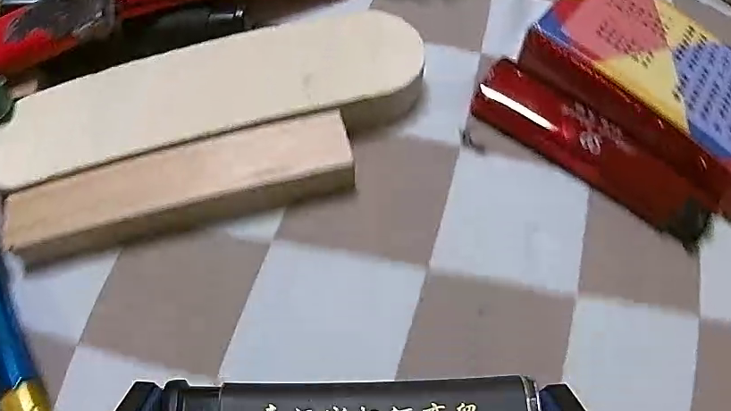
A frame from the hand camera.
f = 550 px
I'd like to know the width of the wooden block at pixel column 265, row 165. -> 2.1 cm
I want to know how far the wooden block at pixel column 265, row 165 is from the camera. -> 13.4 cm
